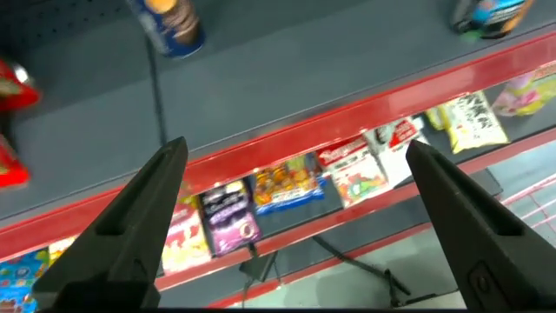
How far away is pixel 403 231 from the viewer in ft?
3.314

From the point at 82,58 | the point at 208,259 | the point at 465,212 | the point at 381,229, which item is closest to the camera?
the point at 465,212

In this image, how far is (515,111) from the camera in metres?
0.712

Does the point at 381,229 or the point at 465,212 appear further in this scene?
the point at 381,229

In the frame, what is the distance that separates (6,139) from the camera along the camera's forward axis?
0.358 m

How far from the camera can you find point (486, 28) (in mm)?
303

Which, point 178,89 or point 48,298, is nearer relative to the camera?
point 48,298

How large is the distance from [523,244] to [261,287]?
1.021 metres

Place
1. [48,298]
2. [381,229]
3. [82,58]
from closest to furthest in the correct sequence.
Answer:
1. [48,298]
2. [82,58]
3. [381,229]

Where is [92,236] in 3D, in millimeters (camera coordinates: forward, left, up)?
(75, 50, -19)

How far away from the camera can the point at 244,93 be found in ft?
1.077

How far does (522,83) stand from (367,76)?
57.6 centimetres

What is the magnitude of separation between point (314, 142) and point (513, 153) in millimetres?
690

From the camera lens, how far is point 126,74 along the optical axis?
38.0 centimetres

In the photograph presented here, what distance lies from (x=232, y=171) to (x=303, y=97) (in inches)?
4.48

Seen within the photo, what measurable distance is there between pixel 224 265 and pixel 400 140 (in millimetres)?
528

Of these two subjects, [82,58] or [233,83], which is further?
[82,58]

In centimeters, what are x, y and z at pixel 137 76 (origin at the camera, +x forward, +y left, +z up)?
(37.5, 18.9, 11.8)

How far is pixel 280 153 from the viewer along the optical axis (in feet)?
1.049

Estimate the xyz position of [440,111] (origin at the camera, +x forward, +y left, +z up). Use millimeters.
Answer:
(731, -418, 137)

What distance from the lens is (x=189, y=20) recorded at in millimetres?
347

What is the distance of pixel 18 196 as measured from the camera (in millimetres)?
314

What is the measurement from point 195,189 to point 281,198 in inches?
14.52
